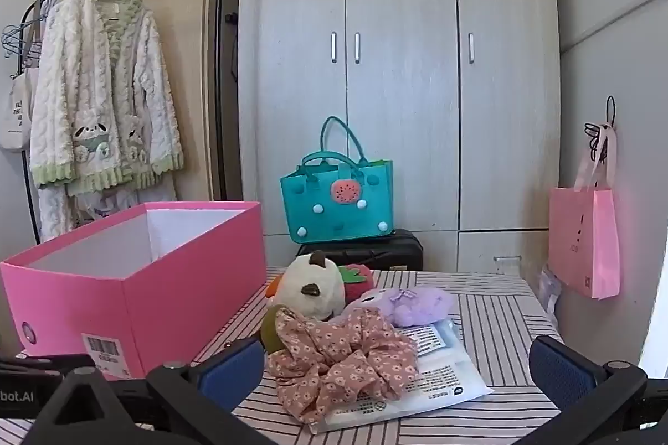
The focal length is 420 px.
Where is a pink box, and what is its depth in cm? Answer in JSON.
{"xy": [138, 288], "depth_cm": 27.7}
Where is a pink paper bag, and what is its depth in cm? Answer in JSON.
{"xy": [584, 245], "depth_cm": 96.6}
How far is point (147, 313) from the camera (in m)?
0.29
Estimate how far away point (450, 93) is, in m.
1.23
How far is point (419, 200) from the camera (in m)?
1.33
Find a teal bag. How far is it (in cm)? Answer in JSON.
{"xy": [344, 200], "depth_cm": 111.8}
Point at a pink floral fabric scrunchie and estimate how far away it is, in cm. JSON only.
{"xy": [325, 362], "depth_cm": 30.0}
